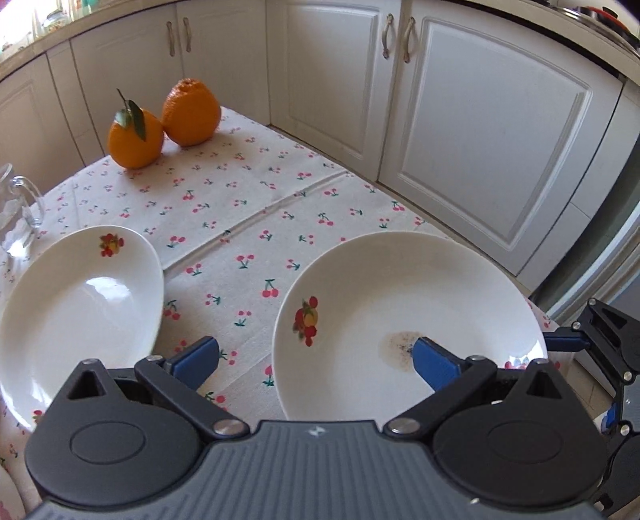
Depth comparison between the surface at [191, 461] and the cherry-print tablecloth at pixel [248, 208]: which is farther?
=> The cherry-print tablecloth at pixel [248, 208]
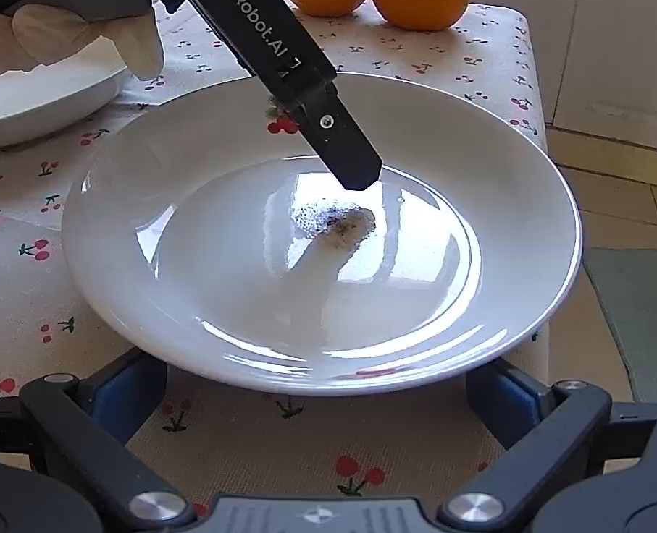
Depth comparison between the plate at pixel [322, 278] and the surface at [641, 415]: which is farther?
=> The plate at pixel [322, 278]
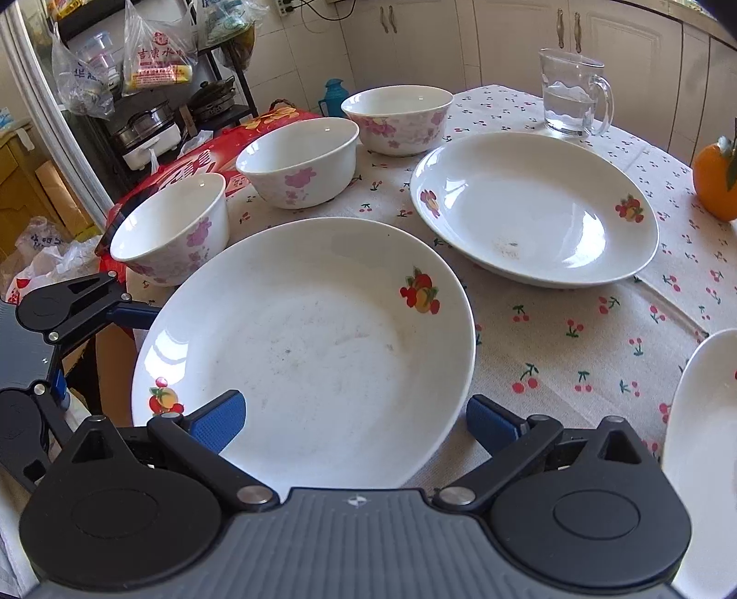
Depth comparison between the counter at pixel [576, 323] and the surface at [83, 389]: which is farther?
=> The surface at [83, 389]
